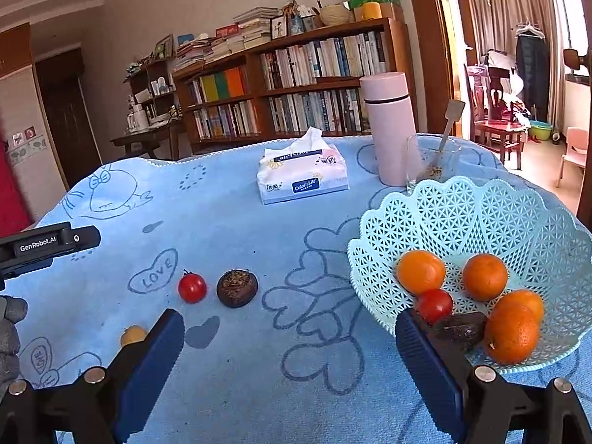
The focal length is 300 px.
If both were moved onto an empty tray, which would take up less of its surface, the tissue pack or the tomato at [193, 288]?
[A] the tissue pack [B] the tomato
B

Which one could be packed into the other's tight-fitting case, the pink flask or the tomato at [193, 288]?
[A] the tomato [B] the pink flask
A

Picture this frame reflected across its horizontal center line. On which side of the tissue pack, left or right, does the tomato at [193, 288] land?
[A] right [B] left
B

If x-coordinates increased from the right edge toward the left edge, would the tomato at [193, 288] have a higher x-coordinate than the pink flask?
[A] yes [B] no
A

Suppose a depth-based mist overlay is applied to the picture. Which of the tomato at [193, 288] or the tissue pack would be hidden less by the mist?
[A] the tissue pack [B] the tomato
B

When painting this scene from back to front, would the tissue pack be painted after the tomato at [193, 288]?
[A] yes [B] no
B

